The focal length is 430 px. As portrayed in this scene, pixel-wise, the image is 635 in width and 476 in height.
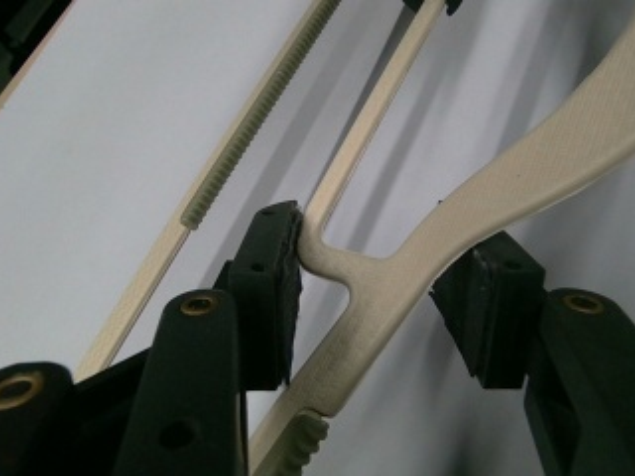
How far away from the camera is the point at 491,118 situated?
0.144 metres

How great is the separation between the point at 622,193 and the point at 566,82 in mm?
45

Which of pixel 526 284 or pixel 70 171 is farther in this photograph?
pixel 70 171

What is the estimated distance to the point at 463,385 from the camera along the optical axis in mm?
113

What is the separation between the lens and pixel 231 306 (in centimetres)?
7.4

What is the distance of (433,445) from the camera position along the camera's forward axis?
0.110m

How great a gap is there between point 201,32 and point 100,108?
0.082 metres

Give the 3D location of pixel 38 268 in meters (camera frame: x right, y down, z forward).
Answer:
(-0.146, 0.016, 0.233)

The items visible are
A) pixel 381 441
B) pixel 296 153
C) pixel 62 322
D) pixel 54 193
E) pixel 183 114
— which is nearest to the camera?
pixel 381 441

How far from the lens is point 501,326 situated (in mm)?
76

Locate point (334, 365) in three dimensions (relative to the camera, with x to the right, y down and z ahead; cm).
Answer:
(0.3, 2.6, 8.6)

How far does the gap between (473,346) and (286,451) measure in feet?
0.136

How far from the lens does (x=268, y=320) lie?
8.1cm

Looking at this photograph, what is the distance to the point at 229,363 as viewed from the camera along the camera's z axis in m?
0.061

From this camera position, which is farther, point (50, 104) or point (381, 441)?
point (50, 104)

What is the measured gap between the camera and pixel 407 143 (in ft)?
0.509

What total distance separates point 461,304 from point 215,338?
5.1cm
